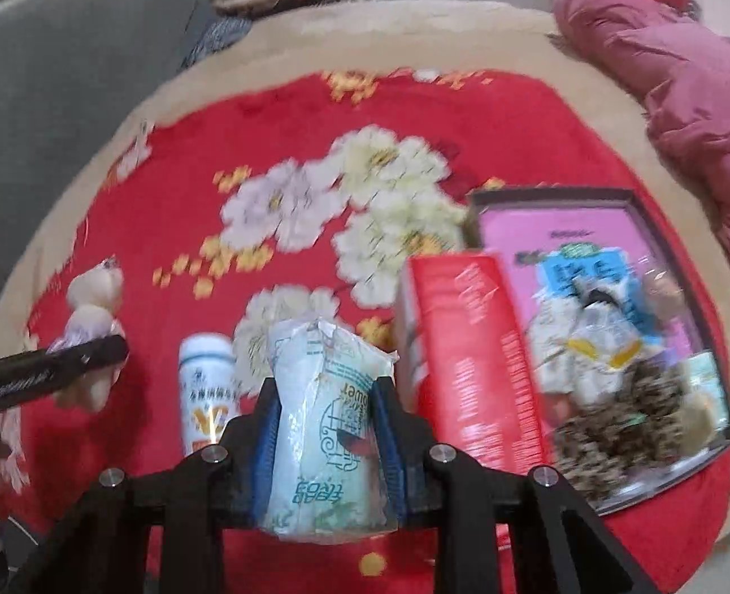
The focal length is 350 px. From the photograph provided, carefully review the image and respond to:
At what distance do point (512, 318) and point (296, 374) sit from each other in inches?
5.44

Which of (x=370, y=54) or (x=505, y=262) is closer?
(x=505, y=262)

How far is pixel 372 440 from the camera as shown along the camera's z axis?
103 millimetres

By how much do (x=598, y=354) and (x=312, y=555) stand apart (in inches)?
9.34

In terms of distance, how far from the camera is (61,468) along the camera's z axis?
8.70 inches

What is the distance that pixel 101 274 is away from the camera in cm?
18.5

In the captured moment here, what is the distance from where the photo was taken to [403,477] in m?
0.073

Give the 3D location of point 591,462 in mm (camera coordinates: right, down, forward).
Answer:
(145, 102, 165)

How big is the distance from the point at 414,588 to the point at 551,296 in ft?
0.851

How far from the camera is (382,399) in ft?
0.341

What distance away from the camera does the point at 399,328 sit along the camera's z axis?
22.8 cm

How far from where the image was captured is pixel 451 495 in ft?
0.207

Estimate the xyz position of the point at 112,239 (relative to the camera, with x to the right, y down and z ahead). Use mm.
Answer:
(-373, -87, 410)

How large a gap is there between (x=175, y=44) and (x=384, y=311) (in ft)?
4.535

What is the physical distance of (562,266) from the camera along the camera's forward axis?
299 mm

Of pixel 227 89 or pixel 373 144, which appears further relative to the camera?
pixel 227 89

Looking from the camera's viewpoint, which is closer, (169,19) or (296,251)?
(296,251)
